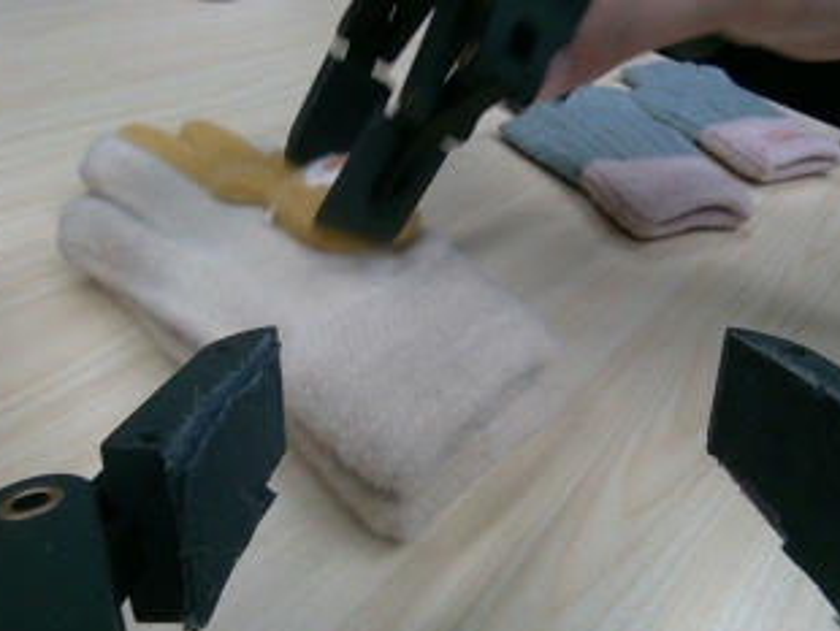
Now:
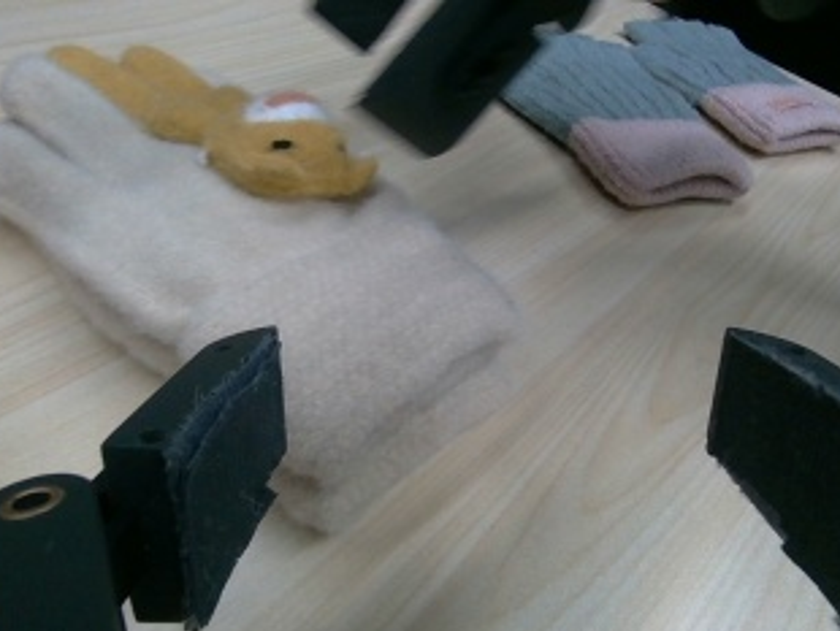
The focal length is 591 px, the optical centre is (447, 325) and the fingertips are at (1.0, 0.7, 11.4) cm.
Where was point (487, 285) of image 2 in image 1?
[527, 316]
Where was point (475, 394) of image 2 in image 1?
[523, 412]
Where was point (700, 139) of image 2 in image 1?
[701, 173]
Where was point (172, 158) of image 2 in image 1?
[241, 219]
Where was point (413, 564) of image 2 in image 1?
[479, 567]
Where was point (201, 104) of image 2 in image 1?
[259, 168]
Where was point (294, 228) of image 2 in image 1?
[355, 275]
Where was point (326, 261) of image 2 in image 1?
[387, 302]
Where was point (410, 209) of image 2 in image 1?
[452, 253]
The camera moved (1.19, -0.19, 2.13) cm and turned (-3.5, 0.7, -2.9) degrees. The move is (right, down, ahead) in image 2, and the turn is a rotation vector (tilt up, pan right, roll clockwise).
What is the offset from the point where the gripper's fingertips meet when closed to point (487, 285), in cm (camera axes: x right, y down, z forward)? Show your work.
Match in image 1: (527, 316)
Lens distortion: small
Corrected for the turn = (527, 316) rotated by (3.5, -0.7, 2.9) degrees = (521, 284)
Disparity in x = 521 - 487 = 34 px
Pixels from centre = 521 - 447 = 74 px
Depth = (focal length * move right - pixels from centre * move ahead) / disparity = (591 * 1.19 - 74 * 2.13) / 34 = (703.29 - 157.62) / 34 = 545.67 / 34 = 16.0 cm
Right of the camera = (x - centre x) * depth / focal length = (487 - 447) * 16.0 / 591 = 1.1 cm
Down from the camera = (y - centre y) * depth / focal length = (285 - 325) * 16.0 / 591 = -1.1 cm
From the fingertips = (right, down, depth) - fingertips = (1.1, -1.1, 16.0) - (1.0, 0.7, 11.4) = (0.1, -1.8, 4.6) cm
Is that point where the fingertips would close? no
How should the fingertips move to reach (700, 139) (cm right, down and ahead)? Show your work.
Match in image 1: (701, 173)
Lens distortion: small
Corrected for the turn = (701, 173) rotated by (3.5, -0.7, 2.9) degrees = (705, 148)
Disparity in y = 148 - 139 = 9 px, too small to triangulate
Estimated depth ~ 27.9 cm
Right of the camera ~ 12.1 cm
Down from the camera ~ -8.9 cm
From the fingertips = (right, down, depth) - fingertips = (12.1, -8.9, 27.9) - (1.0, 0.7, 11.4) = (11.1, -9.6, 16.5) cm
Is that point where the fingertips would close? no
